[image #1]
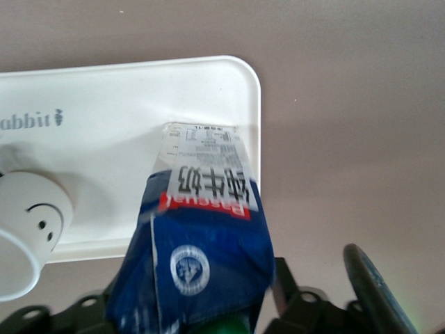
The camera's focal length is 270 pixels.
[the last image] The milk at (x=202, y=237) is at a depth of 0.110 m.
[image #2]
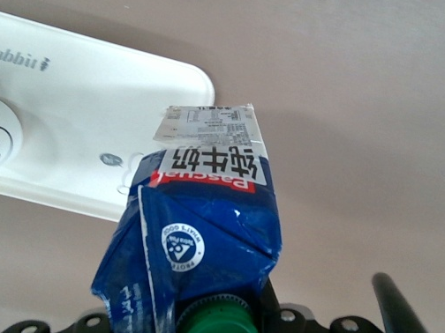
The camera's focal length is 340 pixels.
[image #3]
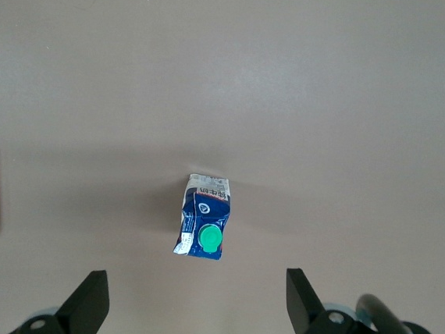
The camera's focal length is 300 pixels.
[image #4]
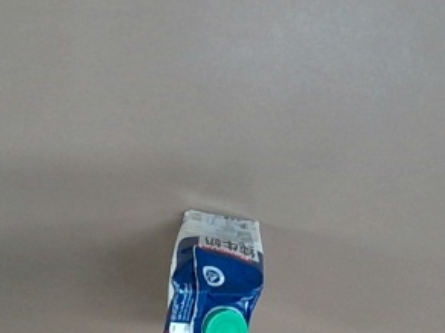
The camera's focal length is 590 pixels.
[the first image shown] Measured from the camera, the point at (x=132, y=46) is 0.237 m away.
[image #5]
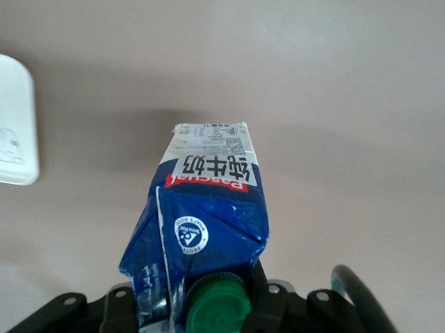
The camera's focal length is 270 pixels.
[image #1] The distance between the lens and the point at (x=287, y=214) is 0.337 m.
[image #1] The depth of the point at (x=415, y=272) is 0.407 m.
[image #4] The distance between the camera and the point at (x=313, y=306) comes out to 0.613 m.
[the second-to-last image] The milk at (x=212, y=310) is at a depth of 0.408 m.
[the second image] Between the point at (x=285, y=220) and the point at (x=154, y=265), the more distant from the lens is the point at (x=285, y=220).
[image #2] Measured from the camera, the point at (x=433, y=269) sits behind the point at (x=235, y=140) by 0.300 m.
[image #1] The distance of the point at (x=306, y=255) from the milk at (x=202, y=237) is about 0.306 m.
